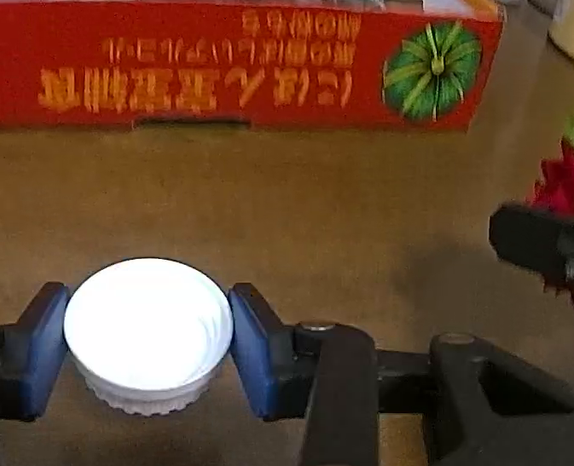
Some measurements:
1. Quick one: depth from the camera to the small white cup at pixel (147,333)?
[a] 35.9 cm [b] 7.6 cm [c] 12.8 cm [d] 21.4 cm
c
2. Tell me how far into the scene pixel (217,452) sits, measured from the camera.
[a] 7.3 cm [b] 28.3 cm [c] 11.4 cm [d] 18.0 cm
d
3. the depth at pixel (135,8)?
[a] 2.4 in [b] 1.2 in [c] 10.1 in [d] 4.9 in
c
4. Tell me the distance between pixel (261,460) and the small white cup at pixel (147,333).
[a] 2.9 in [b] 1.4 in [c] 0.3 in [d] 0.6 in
a
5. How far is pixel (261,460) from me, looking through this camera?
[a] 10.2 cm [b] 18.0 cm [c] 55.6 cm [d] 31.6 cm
b
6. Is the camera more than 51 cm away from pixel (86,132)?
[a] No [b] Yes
a
